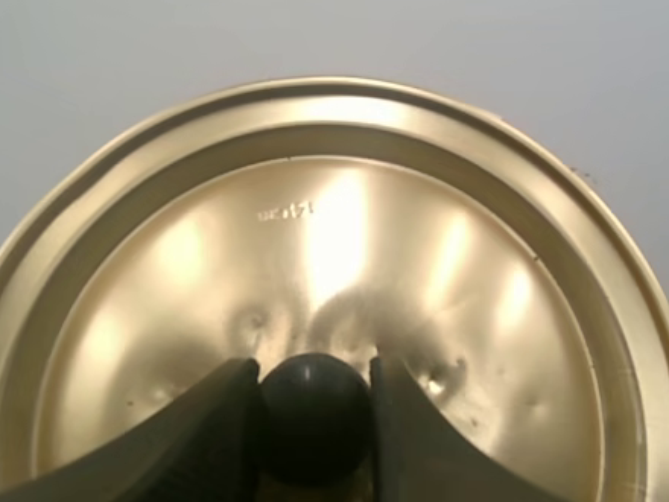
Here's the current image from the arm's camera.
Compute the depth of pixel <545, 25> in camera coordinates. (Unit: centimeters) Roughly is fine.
Roughly 35 cm from the viewpoint.

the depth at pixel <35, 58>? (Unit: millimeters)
370 mm, roughly.

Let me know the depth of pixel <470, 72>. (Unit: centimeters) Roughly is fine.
Around 35 cm.

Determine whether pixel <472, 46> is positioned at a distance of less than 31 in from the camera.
Yes.

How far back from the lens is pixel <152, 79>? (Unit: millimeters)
Depth: 365 mm.

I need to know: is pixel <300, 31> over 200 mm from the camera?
Yes.

